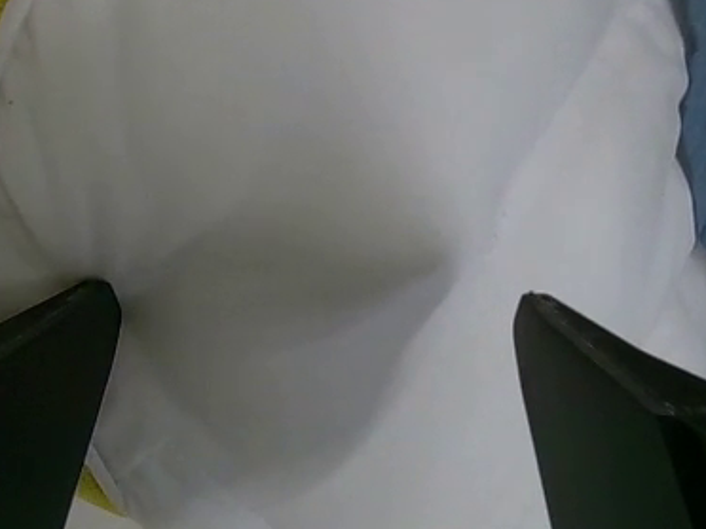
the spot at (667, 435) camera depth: 82mm
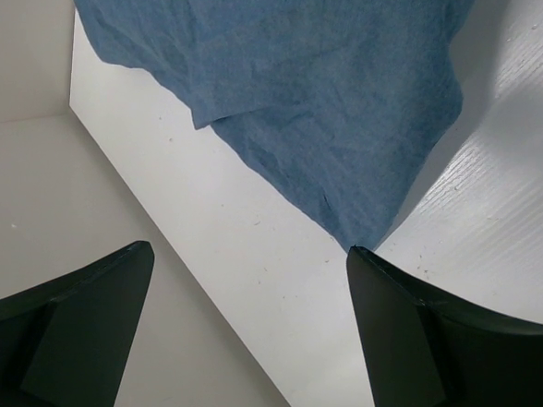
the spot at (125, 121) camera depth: 540mm
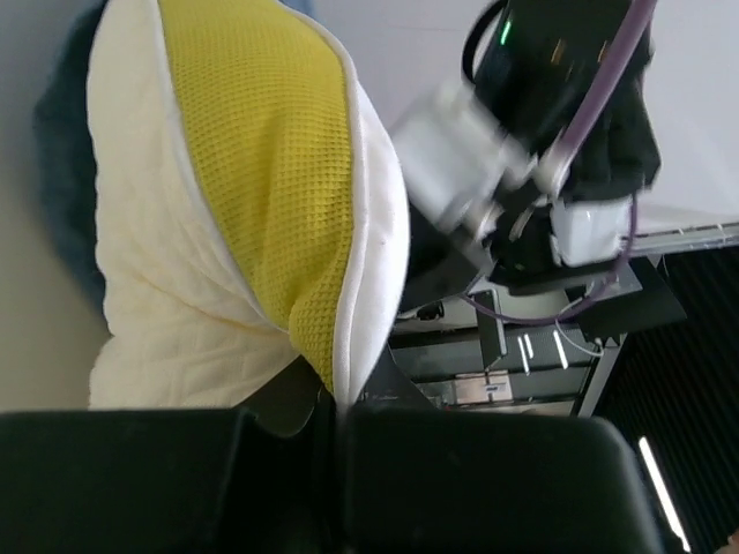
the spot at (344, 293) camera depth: 96mm
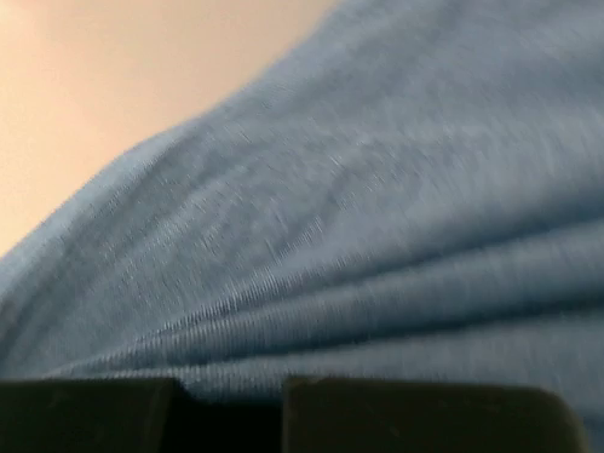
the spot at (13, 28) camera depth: 291mm
